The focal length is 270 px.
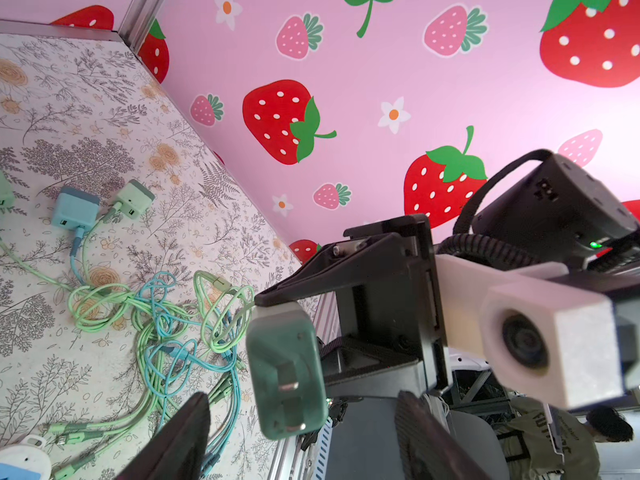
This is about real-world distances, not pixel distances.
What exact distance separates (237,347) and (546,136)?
2.245 ft

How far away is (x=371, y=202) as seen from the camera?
681mm

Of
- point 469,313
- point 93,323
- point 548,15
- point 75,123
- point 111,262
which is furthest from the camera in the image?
point 548,15

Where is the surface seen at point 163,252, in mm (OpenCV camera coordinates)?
(-259, 19, 427)

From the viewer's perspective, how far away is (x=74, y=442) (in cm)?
25.5

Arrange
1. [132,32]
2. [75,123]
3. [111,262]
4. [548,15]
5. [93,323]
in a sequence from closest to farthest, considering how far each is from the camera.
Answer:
1. [93,323]
2. [111,262]
3. [75,123]
4. [548,15]
5. [132,32]

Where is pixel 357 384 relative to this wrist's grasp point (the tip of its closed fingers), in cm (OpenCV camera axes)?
(2.5, 1.5, 4.5)

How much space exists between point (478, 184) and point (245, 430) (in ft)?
2.099

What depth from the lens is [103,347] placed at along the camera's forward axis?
1.019 ft

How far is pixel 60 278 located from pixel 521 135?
77.9 centimetres

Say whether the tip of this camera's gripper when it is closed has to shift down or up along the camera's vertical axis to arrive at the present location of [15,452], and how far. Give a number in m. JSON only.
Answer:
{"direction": "down", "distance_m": 0.116}

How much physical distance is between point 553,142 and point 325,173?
17.66 inches

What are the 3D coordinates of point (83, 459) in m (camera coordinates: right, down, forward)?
(-0.243, 0.211, 0.252)

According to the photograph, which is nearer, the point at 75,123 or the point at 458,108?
the point at 75,123

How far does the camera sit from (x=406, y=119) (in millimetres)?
579

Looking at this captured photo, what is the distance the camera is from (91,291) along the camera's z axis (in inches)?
11.72

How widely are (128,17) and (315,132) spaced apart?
1.484ft

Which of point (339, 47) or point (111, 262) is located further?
point (339, 47)

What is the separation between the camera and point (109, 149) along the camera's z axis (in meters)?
0.428

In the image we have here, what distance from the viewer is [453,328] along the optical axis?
157 millimetres

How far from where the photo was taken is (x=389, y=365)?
0.475ft

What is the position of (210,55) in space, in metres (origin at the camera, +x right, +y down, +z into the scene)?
(-0.244, -0.380, 0.598)

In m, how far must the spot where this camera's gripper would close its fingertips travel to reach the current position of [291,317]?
0.029

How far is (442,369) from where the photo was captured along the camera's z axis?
0.531 feet

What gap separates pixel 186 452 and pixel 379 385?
9.9cm

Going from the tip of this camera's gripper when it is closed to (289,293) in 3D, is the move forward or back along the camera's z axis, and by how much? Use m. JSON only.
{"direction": "forward", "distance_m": 0.038}

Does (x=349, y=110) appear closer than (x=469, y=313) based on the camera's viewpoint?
No
